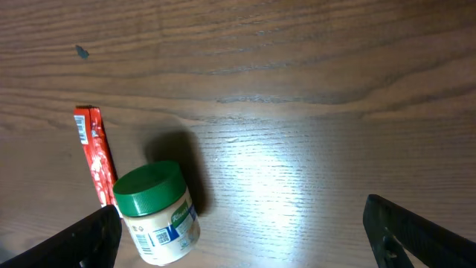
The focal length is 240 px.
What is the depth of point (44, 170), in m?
0.33
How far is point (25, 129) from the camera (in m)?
0.31
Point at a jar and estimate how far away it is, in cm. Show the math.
Position in the image: (151, 190)
Endpoints: (127, 225), (191, 201)
Span in pixels = sqrt((191 - 127)**2 + (225 - 201)**2) = 68 px
Actual span ~ 6.1 cm
Distance = focal length * actual span / span in pixels = 240 * 6.1 / 68 = 21.5 cm
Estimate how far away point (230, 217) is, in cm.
27.1
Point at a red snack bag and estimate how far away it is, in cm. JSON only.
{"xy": [88, 119], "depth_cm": 26.8}
